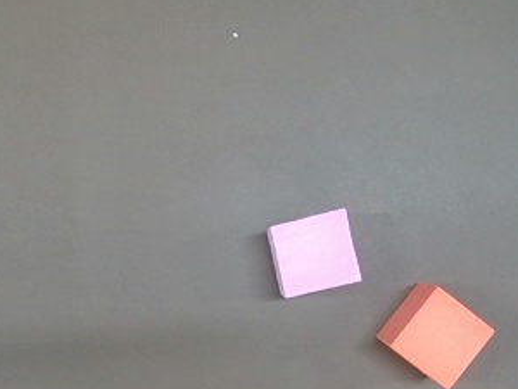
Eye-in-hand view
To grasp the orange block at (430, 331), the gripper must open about seventy millimetres.
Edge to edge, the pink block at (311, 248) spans sixty-four millimetres.
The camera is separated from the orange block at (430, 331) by five hundred thirty-five millimetres.
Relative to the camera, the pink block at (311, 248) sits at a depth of five hundred thirty-eight millimetres.
